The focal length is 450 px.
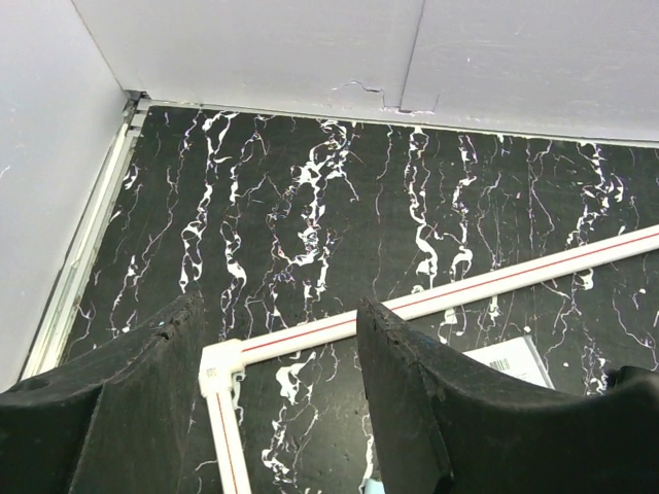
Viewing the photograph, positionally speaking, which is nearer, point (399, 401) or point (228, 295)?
point (399, 401)

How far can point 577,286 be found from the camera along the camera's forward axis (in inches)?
20.16

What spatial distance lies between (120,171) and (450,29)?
0.44 meters

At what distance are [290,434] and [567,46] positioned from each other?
1.643 feet

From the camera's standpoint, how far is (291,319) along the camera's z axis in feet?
1.60

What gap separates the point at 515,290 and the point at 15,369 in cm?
58.2

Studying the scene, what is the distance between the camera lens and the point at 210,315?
1.604ft

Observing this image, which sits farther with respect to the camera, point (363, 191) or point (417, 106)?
point (417, 106)

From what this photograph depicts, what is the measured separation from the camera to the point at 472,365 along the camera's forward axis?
91 millimetres

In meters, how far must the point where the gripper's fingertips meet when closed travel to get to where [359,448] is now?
0.34

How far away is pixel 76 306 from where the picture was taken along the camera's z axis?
49.0 centimetres

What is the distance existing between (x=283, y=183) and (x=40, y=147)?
0.947 ft

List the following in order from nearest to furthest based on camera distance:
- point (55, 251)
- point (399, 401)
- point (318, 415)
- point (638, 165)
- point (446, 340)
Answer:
point (399, 401) < point (318, 415) < point (446, 340) < point (55, 251) < point (638, 165)

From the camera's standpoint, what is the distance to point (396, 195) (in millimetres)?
557

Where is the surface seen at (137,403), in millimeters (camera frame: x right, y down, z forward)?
(-36, 29, 79)

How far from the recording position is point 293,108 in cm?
60.8

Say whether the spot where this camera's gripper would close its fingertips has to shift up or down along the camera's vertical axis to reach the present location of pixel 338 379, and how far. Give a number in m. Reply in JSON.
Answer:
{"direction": "down", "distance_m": 0.118}

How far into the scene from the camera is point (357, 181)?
1.850 ft

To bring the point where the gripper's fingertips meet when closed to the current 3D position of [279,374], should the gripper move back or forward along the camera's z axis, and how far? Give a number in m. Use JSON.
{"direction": "forward", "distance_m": 0.317}

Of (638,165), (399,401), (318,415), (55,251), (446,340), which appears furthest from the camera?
(638,165)

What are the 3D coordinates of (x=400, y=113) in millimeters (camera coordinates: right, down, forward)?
(92, -177, 604)

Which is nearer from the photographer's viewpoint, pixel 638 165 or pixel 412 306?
pixel 412 306

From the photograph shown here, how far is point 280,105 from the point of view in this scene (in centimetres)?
60.7

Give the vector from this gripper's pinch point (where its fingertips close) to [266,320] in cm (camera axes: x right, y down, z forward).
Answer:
(-5.3, 6.2, 34.0)

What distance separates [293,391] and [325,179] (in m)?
0.26

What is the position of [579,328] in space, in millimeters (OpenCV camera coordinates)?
(262, 87, 493)

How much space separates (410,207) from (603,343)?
0.811 ft
